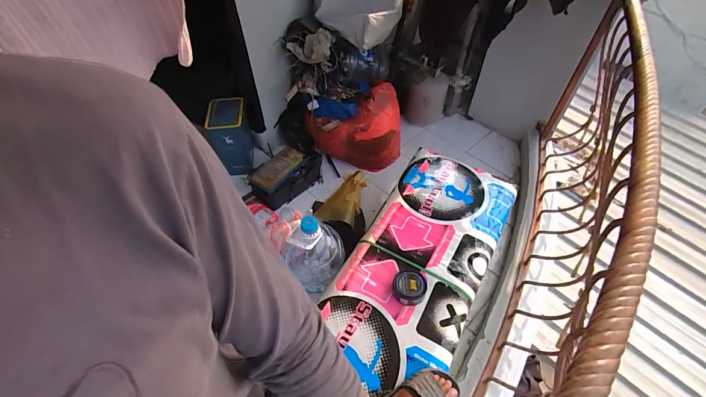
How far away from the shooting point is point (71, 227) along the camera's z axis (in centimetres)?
15.8

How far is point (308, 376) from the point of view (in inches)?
13.68

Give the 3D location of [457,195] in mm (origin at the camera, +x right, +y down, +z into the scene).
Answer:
(430, -12, 1415)

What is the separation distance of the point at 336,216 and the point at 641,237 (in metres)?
1.209

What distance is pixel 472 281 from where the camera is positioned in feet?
3.856

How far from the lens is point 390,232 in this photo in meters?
1.290

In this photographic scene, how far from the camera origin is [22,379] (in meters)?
0.145

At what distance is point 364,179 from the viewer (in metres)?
1.879

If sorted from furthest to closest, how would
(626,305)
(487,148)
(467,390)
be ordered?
(487,148) → (467,390) → (626,305)

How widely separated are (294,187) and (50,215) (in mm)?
1621

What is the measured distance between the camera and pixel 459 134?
2246 mm

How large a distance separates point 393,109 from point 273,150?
0.713 metres

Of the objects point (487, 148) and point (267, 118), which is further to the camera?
point (487, 148)

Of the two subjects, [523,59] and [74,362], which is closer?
[74,362]

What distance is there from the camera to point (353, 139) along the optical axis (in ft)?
5.921

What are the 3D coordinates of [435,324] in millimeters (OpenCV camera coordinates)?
(256, 393, 1067)

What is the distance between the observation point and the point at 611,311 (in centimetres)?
48.1

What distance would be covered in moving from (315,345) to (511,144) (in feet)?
7.047

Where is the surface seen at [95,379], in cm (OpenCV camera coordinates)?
(-12.5, 8.8, 16.2)

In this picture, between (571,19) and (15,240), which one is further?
(571,19)

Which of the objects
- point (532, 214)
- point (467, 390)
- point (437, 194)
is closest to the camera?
point (467, 390)

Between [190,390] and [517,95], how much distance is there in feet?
7.117

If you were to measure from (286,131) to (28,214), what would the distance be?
1.829 metres
